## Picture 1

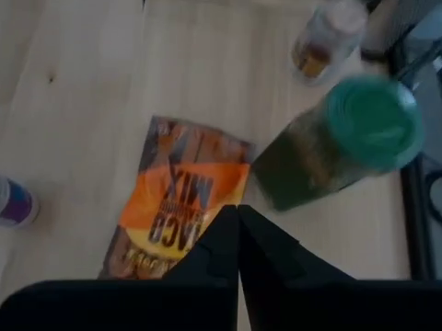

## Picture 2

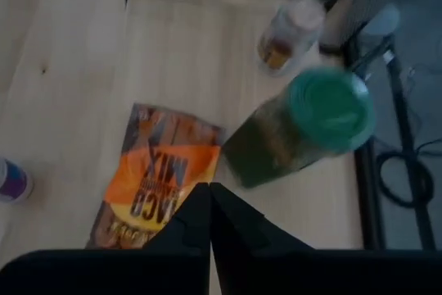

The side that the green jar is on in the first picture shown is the right.
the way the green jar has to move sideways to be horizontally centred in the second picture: left.
